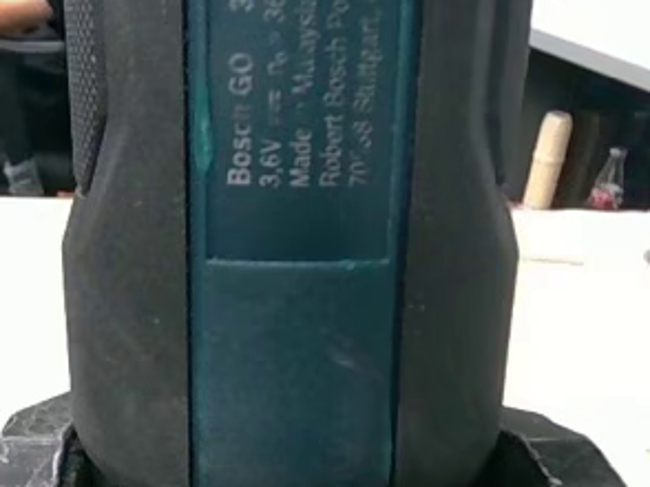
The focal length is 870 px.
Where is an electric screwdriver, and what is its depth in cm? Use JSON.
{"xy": [297, 65], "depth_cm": 5.9}
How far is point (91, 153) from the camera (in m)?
0.065
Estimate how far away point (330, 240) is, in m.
0.061
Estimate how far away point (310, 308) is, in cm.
6.2
